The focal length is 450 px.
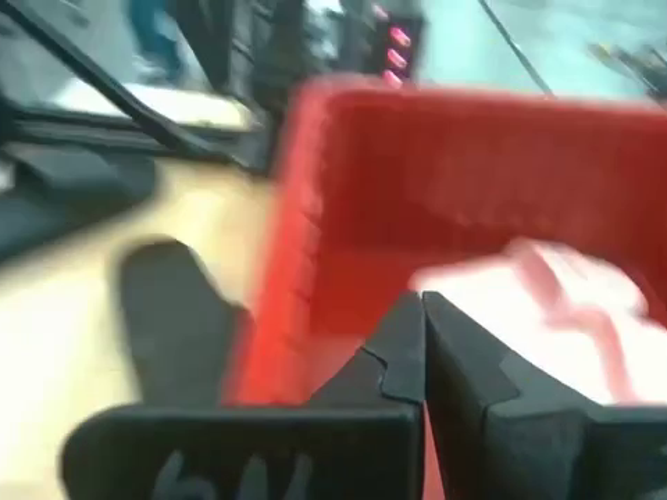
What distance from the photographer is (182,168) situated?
0.651 m

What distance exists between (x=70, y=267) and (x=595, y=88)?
3.777 metres

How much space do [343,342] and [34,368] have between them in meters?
0.274

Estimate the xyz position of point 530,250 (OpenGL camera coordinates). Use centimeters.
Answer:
(21.6, -0.1, -47.8)

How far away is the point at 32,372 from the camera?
42.1cm

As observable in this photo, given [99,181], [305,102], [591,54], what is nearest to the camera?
[305,102]

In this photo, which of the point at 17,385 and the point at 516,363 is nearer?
the point at 516,363

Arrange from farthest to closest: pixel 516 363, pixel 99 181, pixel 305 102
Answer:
pixel 99 181, pixel 305 102, pixel 516 363

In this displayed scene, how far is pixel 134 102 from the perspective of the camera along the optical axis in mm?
619

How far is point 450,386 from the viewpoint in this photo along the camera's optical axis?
77mm

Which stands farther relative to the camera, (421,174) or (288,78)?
(288,78)

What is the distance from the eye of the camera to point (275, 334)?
0.733ft

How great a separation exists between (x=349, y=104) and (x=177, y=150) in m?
0.324

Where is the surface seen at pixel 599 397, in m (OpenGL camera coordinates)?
(0.238, -0.132, -0.381)

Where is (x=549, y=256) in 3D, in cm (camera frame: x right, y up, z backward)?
(23.1, -0.7, -46.3)

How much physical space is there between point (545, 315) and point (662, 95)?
152.08 inches

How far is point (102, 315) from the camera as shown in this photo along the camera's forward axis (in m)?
0.468

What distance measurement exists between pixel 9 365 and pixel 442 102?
1.488 feet

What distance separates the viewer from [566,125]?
0.427 meters

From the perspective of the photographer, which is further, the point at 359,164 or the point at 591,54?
the point at 591,54

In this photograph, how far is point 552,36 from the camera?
13.117 feet

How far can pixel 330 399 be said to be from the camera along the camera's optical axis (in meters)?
0.061

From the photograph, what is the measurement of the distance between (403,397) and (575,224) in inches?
20.53
